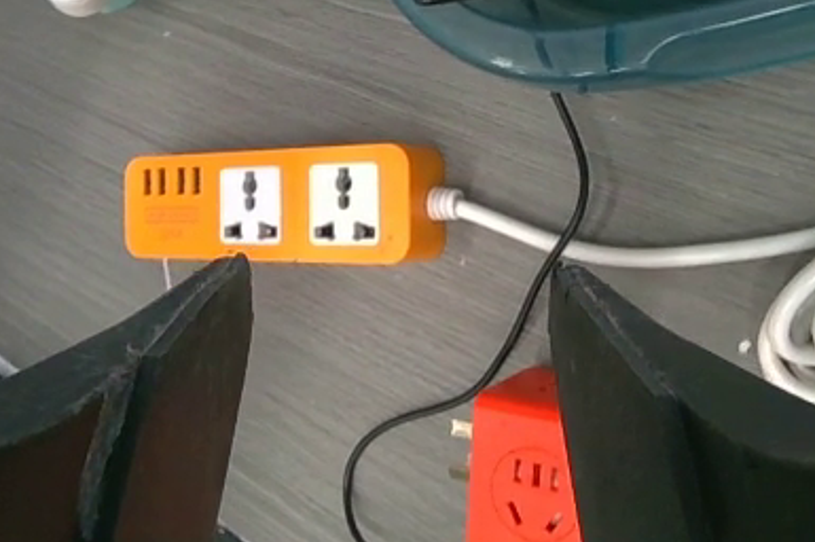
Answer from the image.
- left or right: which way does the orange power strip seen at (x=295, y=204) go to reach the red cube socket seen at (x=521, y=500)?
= right
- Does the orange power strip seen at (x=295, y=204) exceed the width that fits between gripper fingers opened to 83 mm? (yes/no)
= no
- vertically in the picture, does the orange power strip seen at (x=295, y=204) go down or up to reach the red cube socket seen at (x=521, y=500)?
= down
